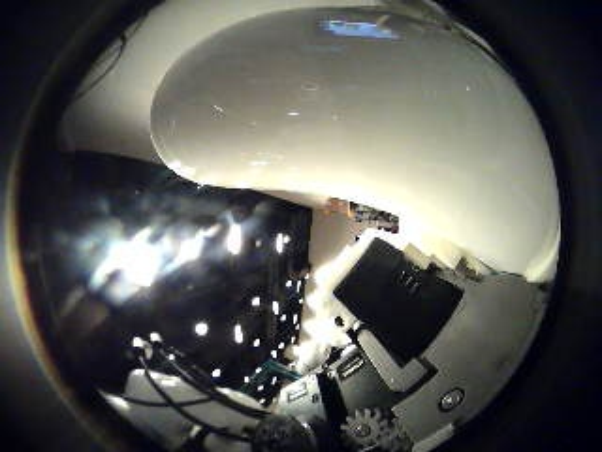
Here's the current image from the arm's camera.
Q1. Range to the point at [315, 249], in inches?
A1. 236

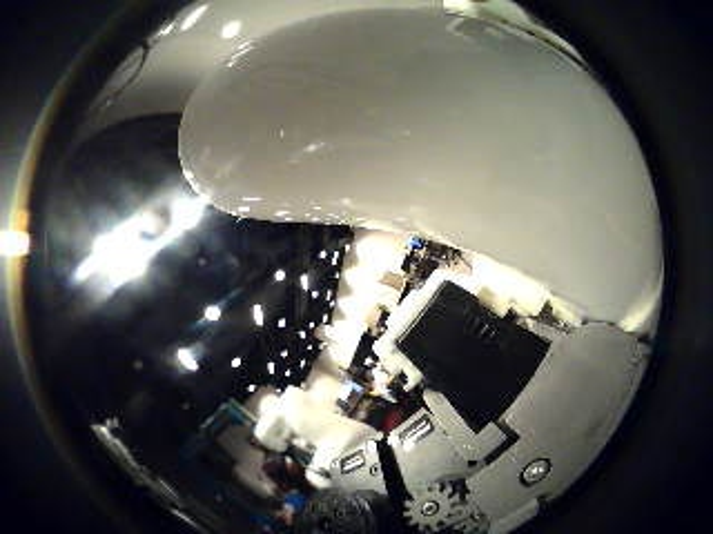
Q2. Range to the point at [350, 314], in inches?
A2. 254

